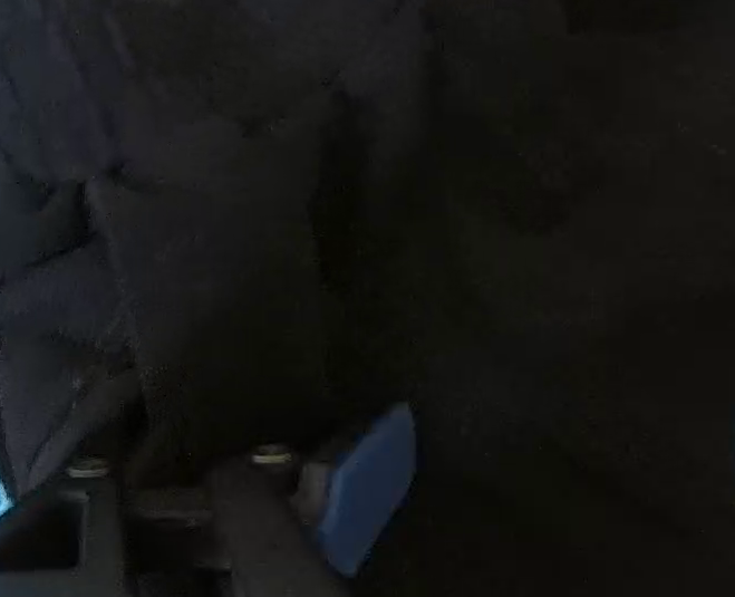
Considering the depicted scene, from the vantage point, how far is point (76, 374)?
14.3 cm

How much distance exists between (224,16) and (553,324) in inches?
4.15

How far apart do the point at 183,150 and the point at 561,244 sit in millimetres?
92

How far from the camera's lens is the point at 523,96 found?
0.197m

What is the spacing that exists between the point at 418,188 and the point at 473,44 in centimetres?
3.9

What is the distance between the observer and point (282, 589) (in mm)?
76

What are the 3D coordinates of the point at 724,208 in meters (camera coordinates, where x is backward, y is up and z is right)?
(-0.207, 0.024, 0.095)

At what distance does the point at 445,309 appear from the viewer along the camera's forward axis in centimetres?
18.8

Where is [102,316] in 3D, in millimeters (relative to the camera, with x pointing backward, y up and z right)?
(-145, -4, -48)

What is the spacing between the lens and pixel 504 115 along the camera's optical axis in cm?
19.6

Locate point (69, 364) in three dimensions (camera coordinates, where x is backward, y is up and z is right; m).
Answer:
(-0.144, -0.012, -0.055)

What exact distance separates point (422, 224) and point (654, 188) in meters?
0.063

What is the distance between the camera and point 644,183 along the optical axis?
204mm

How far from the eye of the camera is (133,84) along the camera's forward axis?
159 millimetres

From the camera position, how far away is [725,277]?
204mm

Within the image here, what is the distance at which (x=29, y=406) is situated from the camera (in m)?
0.144

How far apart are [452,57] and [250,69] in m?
0.049
